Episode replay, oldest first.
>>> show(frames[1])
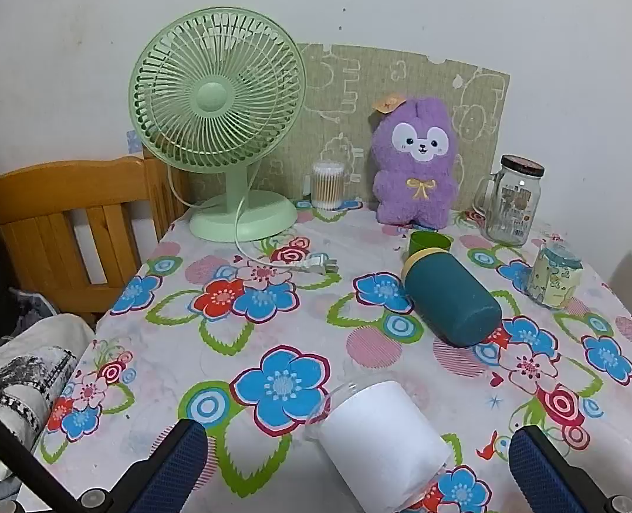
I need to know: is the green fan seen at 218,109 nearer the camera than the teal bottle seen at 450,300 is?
nope
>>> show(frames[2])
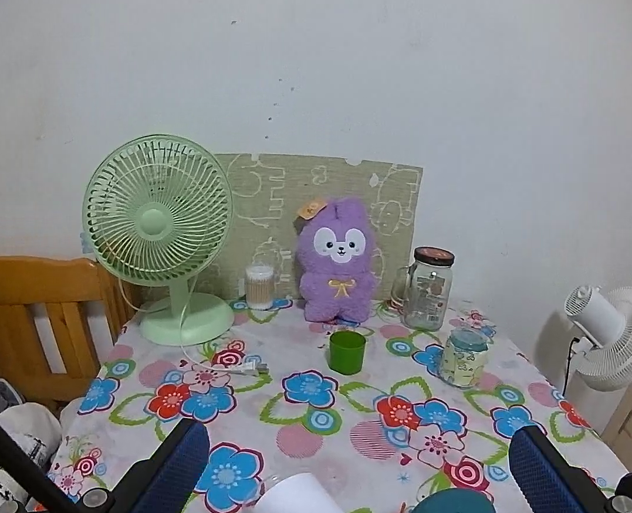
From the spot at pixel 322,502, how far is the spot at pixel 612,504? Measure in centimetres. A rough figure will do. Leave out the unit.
23
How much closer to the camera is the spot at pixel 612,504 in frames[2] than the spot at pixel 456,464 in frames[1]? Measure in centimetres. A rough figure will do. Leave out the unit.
17
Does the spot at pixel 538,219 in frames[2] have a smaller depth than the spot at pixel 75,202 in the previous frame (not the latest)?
nope
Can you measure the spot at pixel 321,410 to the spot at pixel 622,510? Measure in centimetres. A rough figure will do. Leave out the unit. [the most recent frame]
40
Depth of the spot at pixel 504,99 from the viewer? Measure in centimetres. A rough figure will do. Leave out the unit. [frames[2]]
63
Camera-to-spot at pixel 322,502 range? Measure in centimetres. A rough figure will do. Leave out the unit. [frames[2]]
23
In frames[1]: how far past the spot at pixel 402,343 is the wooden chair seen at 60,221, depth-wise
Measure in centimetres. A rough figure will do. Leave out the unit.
31
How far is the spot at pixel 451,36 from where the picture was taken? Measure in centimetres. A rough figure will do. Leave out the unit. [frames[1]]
50
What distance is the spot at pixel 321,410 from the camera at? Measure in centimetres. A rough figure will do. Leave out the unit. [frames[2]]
41
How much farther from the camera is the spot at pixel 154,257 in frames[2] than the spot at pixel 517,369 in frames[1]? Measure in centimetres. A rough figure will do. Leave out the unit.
16
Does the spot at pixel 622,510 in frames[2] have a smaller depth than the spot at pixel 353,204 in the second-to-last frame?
yep
